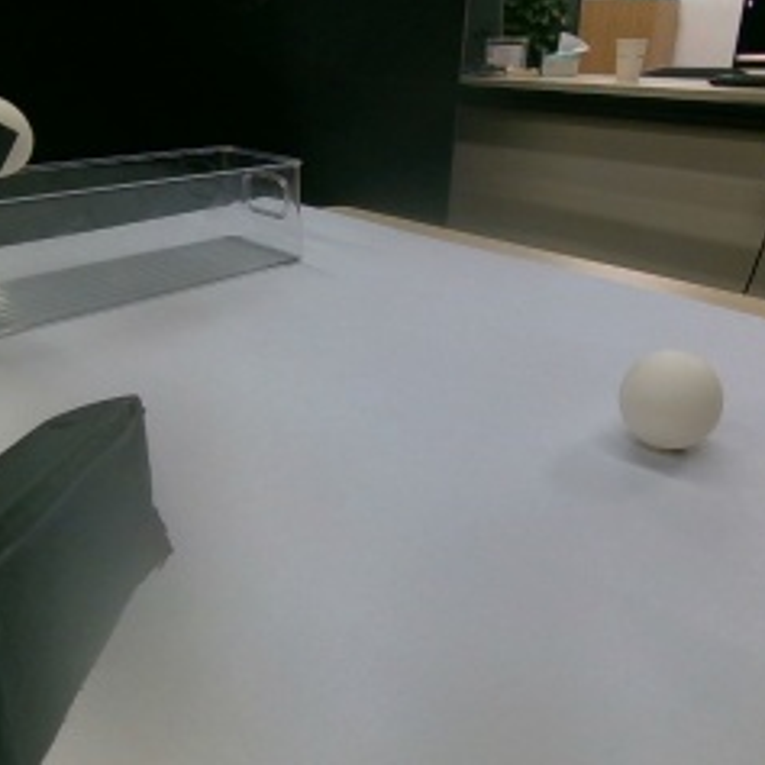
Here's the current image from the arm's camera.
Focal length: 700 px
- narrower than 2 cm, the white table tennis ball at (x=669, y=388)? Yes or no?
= No.
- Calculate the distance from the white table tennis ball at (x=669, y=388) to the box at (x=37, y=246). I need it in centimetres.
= 33.1
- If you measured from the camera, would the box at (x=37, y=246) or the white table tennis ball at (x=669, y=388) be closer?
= white table tennis ball
